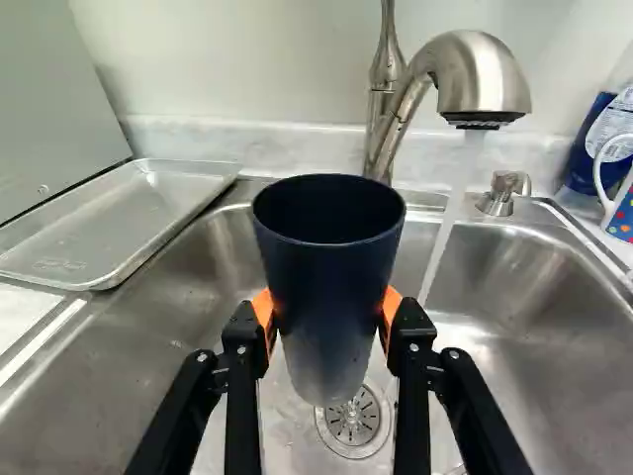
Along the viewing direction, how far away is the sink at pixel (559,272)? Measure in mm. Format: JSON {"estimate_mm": 287}
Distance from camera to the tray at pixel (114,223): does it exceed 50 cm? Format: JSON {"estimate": false}
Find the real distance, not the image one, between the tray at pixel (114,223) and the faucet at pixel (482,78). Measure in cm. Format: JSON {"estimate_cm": 40.9}
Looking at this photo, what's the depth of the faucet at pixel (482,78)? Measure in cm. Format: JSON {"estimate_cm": 13.0}
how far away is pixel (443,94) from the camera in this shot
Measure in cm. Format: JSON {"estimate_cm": 14.4}
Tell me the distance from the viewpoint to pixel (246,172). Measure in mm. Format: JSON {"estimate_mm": 457}
